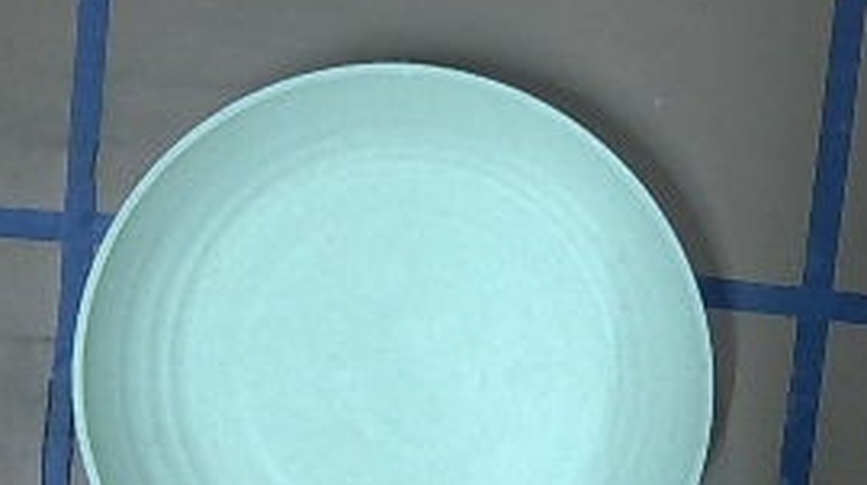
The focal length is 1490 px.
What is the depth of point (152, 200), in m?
0.466
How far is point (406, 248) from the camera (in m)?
0.484
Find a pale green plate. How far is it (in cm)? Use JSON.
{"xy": [393, 338], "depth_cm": 48.6}
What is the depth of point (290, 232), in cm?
48.5
